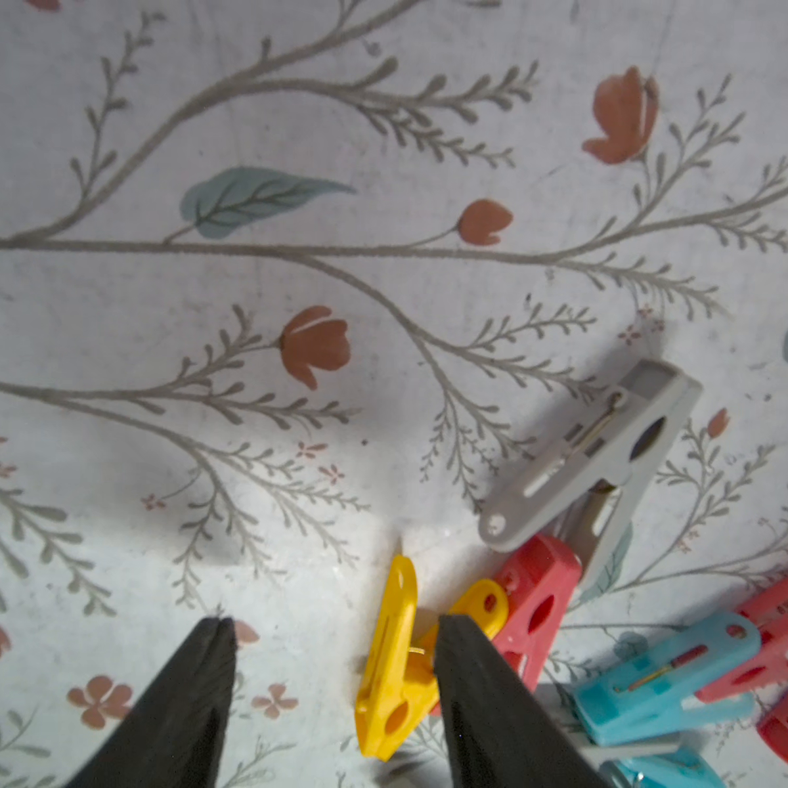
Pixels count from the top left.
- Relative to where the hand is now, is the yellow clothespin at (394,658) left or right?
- Looks like right.
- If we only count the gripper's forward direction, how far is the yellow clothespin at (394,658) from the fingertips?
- Looks like 5 millimetres.
